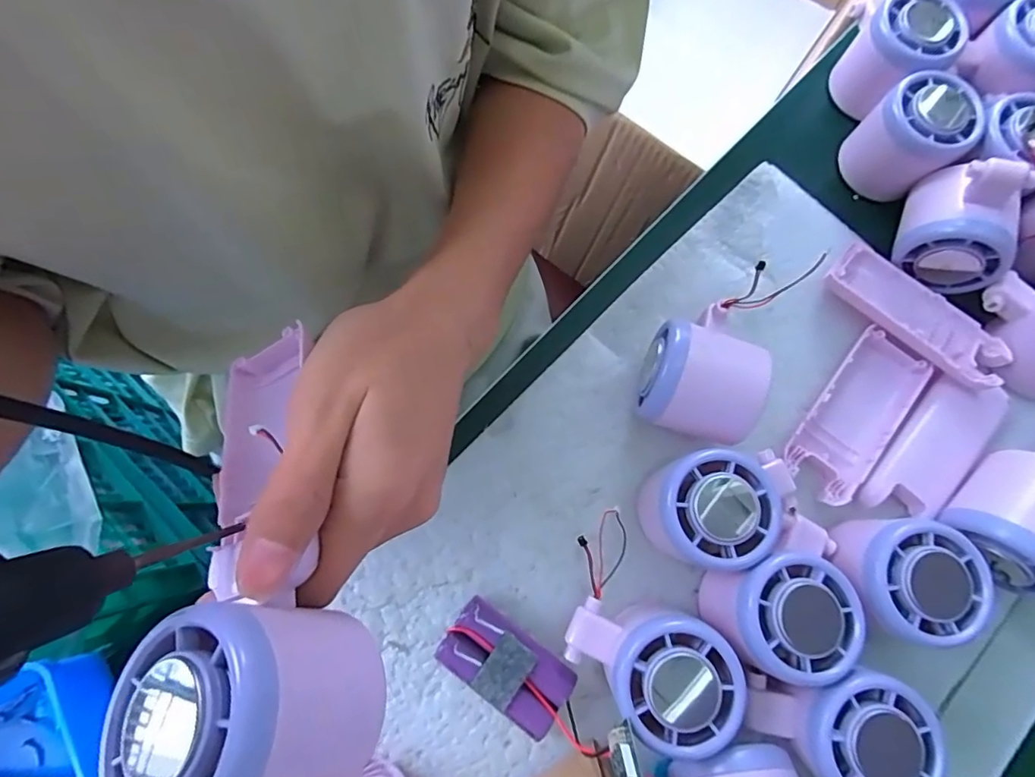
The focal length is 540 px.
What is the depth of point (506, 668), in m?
0.261
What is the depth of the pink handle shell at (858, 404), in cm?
31.0
